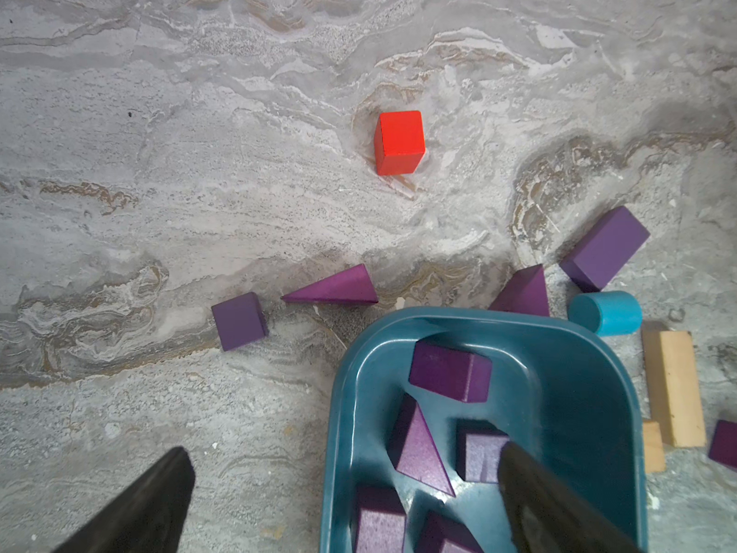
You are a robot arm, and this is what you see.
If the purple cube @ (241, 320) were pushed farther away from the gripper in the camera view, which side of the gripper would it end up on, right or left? Left.
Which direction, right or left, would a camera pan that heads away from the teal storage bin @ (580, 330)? Left.
